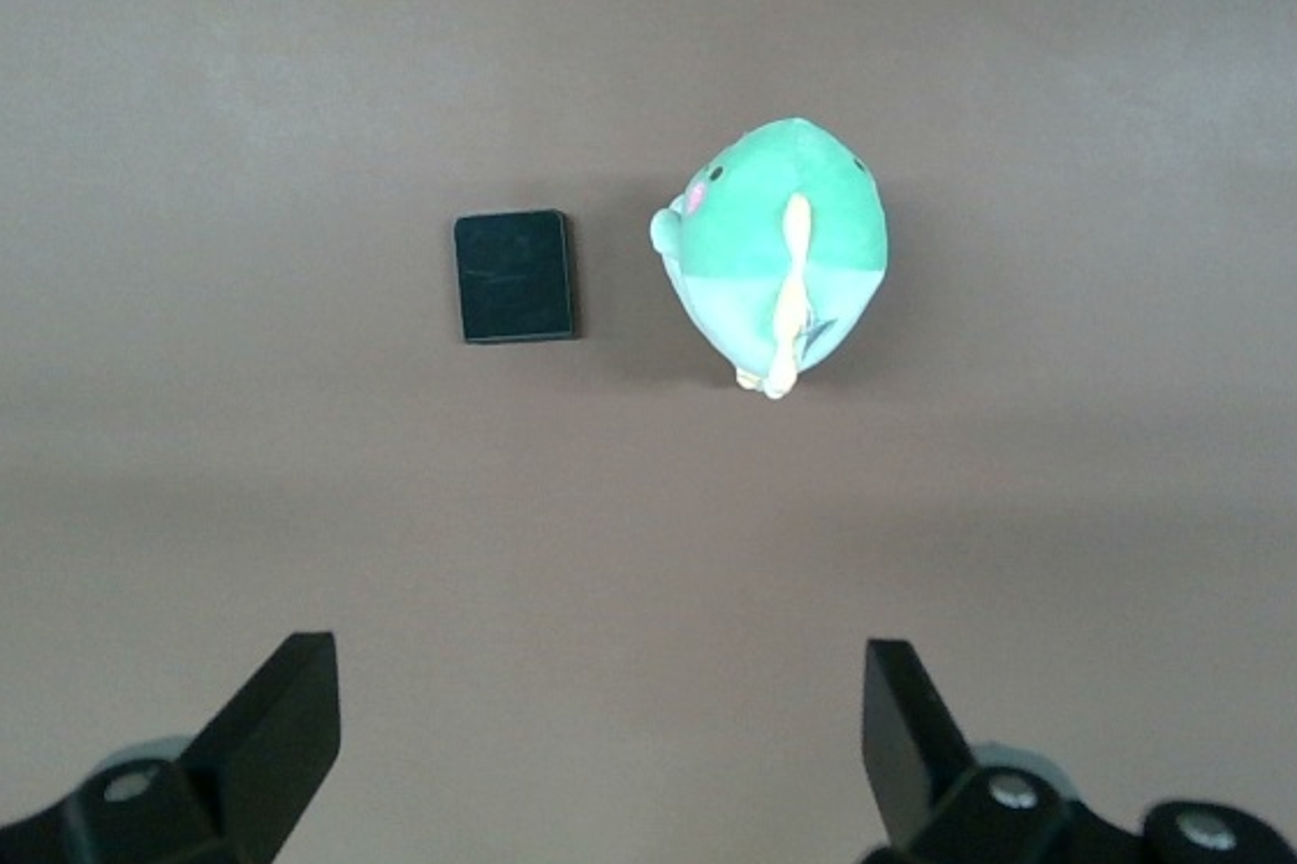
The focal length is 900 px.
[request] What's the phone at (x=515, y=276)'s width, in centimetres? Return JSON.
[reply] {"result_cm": 7.2}
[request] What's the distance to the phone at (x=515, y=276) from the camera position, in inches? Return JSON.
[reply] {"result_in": 22.8}
